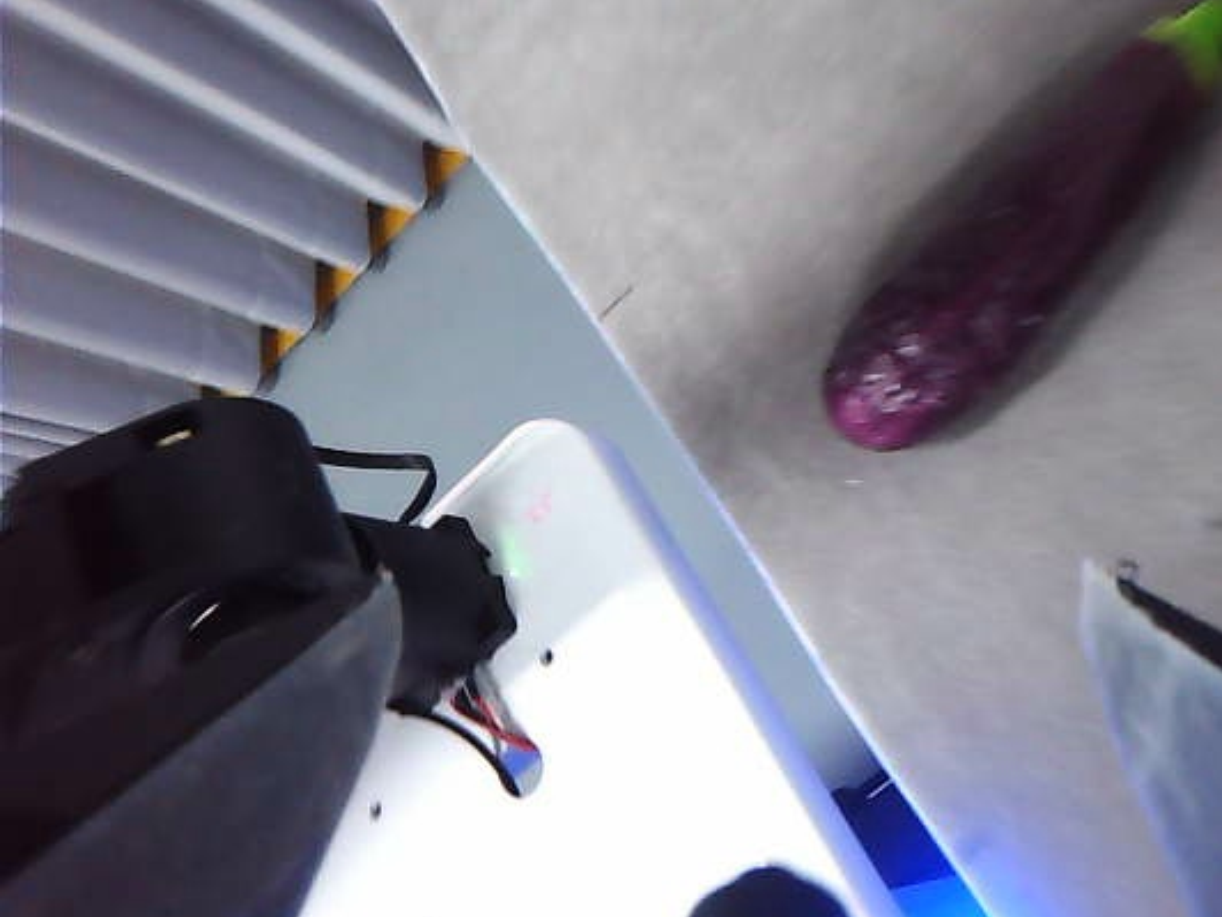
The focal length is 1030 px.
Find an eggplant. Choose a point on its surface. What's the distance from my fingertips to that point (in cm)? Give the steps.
Where the fingertips would meet: at (752, 598), depth ≈ 13.4 cm
Eggplant: at (1011, 230), depth ≈ 29.1 cm
Ahead = object depth - fingertip depth = 29.1 - 13.4 = 15.7 cm
Right of the fingertips ≈ 7.3 cm
Down from the fingertips ≈ -7.3 cm
Distance = sqrt(ahead^2 + right^2 + down^2) = sqrt(15.7^2 + 7.3^2 + (-7.3)^2) = 18.8 cm
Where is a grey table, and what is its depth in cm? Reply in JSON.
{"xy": [759, 60], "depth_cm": 38.5}
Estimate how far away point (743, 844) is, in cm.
31.8
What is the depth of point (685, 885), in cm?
32.4
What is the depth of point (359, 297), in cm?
169.7
